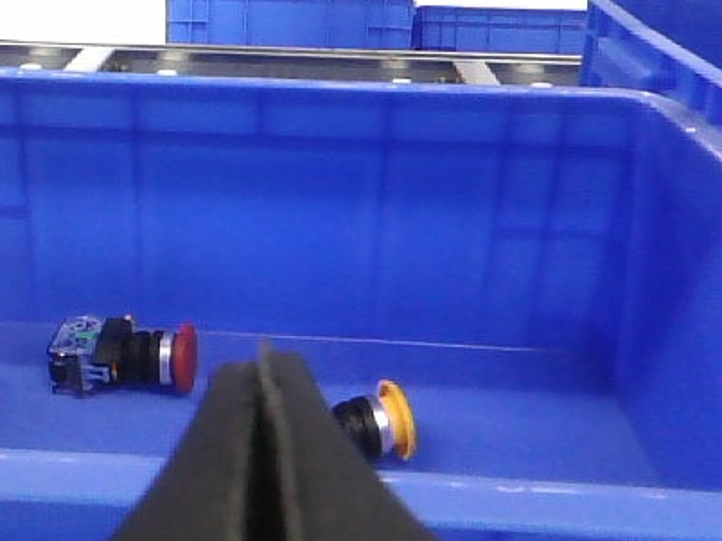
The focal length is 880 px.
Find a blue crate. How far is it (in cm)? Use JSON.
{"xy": [214, 9], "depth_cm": 153.3}
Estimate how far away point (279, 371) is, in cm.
10.8
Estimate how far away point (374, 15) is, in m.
1.509
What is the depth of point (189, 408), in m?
0.472
